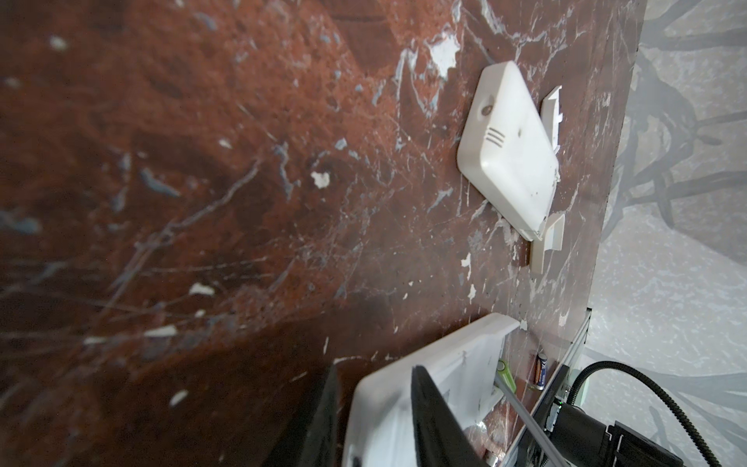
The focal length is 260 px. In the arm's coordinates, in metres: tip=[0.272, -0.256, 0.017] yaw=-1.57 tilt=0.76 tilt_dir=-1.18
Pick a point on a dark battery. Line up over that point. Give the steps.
Dark battery: at (541, 370)
Spot straight below the gripper: (349, 366)
Offset right in the picture ~ 0.280 m
Offset up in the picture ~ -0.144 m
Picture right, in the arm's axes = (cos(yaw), sin(yaw)) = (cos(-1.57), sin(-1.57)) = (0.001, -1.000)
Picture up, in the arm's axes = (-sin(yaw), cos(yaw)) = (1.000, 0.001)
Move = offset right * picture right + offset up * picture up = 0.280 * (0.001, -1.000) + (-0.144) * (1.000, 0.001) = (-0.144, -0.280) m
New position = tip + move = (0.272, -0.256) + (-0.144, -0.280) = (0.128, -0.536) m
Distance to move = sqrt((-0.144)**2 + (-0.280)**2) = 0.315 m
Lined up already (within 0.02 m)? 0.315 >= 0.02, so no
